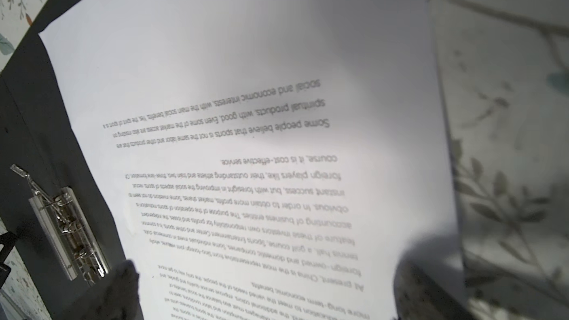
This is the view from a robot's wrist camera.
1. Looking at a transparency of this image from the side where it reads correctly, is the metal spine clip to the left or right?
left
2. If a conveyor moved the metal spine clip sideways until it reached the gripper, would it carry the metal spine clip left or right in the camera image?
right
